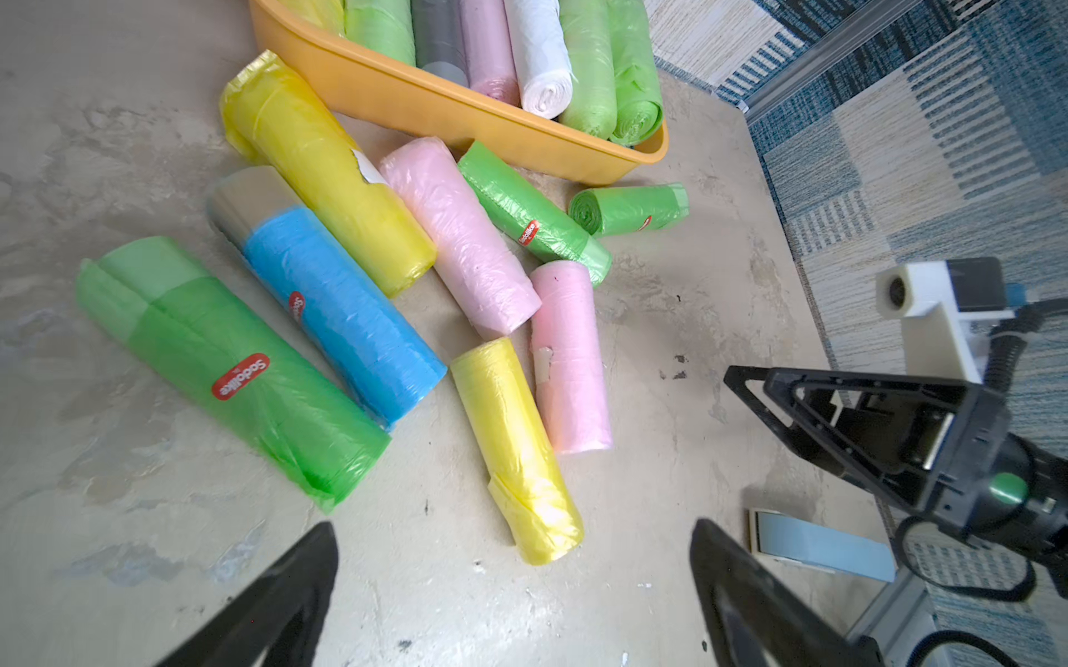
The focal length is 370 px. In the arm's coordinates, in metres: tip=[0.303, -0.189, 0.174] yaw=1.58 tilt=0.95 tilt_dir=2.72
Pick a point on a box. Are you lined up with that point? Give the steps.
Box: pixel (451, 114)
Spot straight below the gripper: (384, 502)
Gap right in the image ≈ 0.004 m
Gap up in the image ≈ 0.231 m
Image right, in the arm's axes = (cos(yaw), sin(yaw)) = (cos(1.58), sin(1.58)) = (-0.009, 1.000)
Image up, in the arm's axes = (-sin(yaw), cos(yaw)) = (-1.000, -0.009)
Move = gap right × image right + gap up × image up = 0.004 × (-0.009, 1.000) + 0.231 × (-1.000, -0.009) = (-0.231, 0.002) m
Target = tip + move = (0.303, -0.189) + (-0.231, 0.002) = (0.072, -0.187) m
Length of the move = √((-0.231)² + 0.002²) = 0.231 m
Lined up (within 0.02 m)? 0.231 ≥ 0.02, so no
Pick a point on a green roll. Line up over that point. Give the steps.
Green roll: pixel (230, 369)
Spot straight below the gripper: (384, 502)
Gap right in the image ≈ -0.082 m
Gap up in the image ≈ 0.055 m
Image right, in the arm's axes = (cos(yaw), sin(yaw)) = (cos(1.58), sin(1.58)) = (-0.009, 1.000)
Image up, in the arm's axes = (-sin(yaw), cos(yaw)) = (-1.000, -0.009)
Move = gap right × image right + gap up × image up = -0.082 × (-0.009, 1.000) + 0.055 × (-1.000, -0.009) = (-0.054, -0.082) m
Target = tip + move = (0.303, -0.189) + (-0.054, -0.082) = (0.249, -0.271) m
Length of the move = √((-0.054)² + (-0.082)²) = 0.098 m
Lined up to begin with (within 0.02 m)? 0.098 ≥ 0.02, so no
